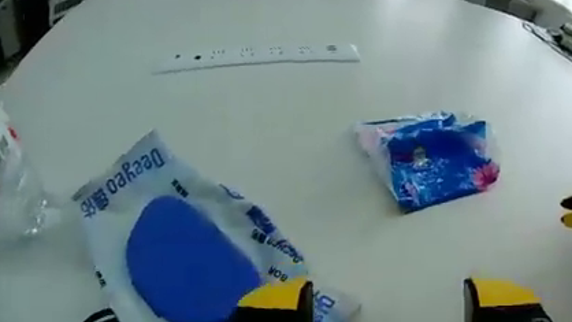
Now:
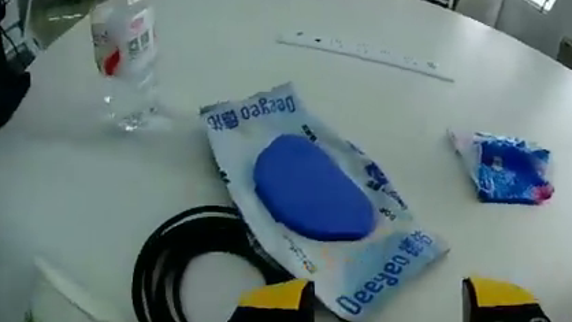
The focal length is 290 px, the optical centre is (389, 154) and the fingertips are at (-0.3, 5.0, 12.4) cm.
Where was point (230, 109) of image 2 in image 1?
[98, 187]
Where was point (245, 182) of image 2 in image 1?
[121, 276]
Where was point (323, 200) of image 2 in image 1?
[201, 276]
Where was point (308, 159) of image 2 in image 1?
[181, 224]
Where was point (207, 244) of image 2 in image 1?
out of view
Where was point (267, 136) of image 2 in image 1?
[138, 206]
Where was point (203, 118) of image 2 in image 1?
[78, 205]
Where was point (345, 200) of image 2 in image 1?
[225, 269]
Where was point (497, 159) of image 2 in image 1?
[418, 151]
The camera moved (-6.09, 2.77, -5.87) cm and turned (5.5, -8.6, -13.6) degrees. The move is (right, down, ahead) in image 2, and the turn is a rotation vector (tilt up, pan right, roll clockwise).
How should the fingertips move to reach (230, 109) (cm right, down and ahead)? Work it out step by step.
Match in image 1: (98, 187)
Lens distortion: too large to triangulate
Depth by eye ≈ 22.1 cm
Right of the camera ≈ -13.6 cm
Down from the camera ≈ -3.8 cm
From the fingertips = (right, down, depth) - fingertips = (-13.6, -3.8, 22.1) - (-0.3, 5.0, 12.4) = (-13.3, -8.8, 9.7) cm
If I closed now, would that point be between the fingertips? no
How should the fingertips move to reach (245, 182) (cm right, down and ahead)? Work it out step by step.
Match in image 1: (121, 276)
Lens distortion: too large to triangulate
Depth by eye ≈ 18.5 cm
Right of the camera ≈ -10.1 cm
Down from the camera ≈ 2.0 cm
From the fingertips = (right, down, depth) - fingertips = (-10.1, 2.0, 18.5) - (-0.3, 5.0, 12.4) = (-9.8, -3.0, 6.1) cm
If I closed now, would that point be between the fingertips? no
